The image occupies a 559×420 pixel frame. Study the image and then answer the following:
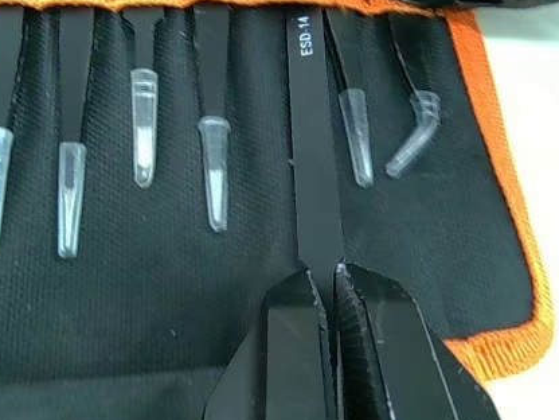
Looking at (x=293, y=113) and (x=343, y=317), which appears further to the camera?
(x=293, y=113)

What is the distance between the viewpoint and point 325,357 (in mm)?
69

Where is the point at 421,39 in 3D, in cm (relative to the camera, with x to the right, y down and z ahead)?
(3.5, -4.2, 13.2)

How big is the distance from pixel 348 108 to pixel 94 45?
5.8cm

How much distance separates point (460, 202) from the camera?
0.121 m

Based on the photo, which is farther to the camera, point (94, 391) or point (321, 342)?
point (94, 391)

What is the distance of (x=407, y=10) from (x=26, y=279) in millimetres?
106

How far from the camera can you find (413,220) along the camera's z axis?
0.381 feet

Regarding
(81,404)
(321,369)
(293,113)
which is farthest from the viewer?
(293,113)

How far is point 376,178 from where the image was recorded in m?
0.118

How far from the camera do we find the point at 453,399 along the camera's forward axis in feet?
0.203

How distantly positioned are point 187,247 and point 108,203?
0.062ft

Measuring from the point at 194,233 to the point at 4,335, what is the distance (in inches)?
1.55

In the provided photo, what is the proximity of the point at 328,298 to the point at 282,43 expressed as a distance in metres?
0.063

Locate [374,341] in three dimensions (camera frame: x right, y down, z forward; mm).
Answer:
(13, 17, 70)

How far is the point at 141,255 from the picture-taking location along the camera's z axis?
104mm

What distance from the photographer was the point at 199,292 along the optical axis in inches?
4.04

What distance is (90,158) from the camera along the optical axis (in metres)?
0.113

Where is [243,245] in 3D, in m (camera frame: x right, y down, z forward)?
(-0.007, 0.007, 0.107)

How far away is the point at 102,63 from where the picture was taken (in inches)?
4.60

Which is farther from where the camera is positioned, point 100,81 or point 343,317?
point 100,81

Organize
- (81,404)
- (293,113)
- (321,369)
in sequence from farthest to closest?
(293,113)
(81,404)
(321,369)
